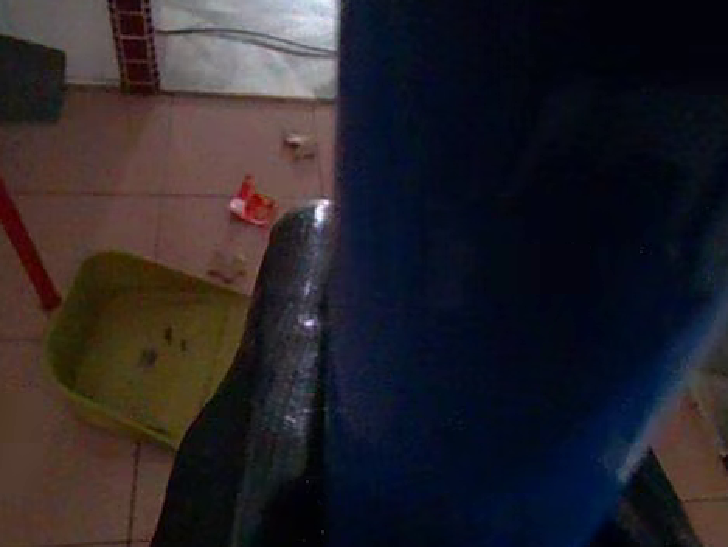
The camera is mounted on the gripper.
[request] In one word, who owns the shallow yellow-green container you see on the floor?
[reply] I can't tell from a photo.
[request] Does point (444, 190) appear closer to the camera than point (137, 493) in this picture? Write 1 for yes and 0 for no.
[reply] 1
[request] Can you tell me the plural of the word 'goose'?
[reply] Geese
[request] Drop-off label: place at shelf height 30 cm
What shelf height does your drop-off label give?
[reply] 30 cm
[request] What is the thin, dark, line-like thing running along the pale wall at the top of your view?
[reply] It looks like a cable.
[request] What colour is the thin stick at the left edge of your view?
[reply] Red
